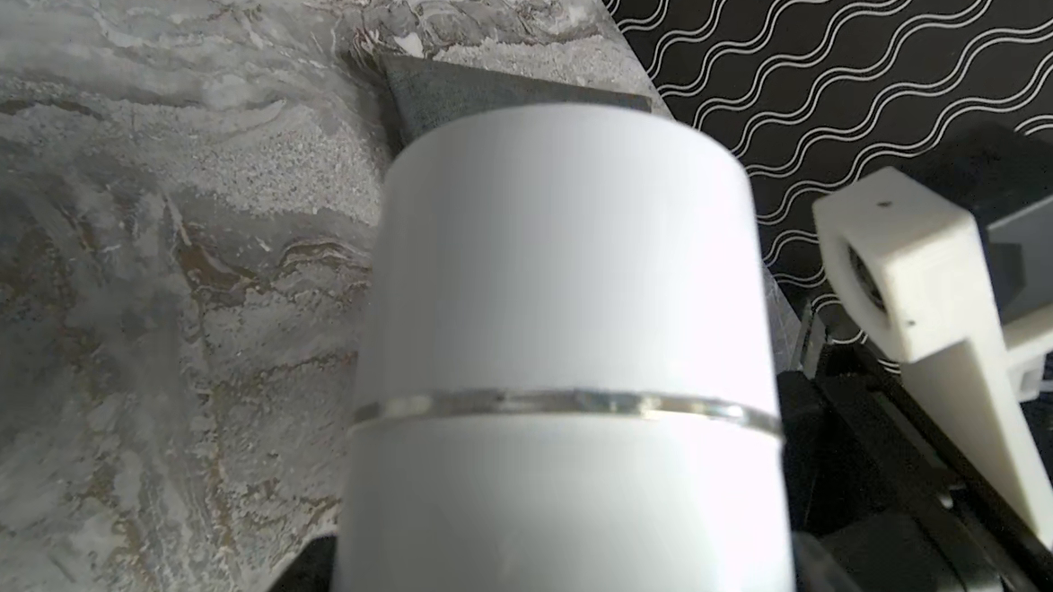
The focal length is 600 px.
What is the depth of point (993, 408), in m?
0.144
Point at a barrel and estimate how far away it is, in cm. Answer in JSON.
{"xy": [558, 380], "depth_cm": 6.9}
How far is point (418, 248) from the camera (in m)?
0.080
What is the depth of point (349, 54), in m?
0.345
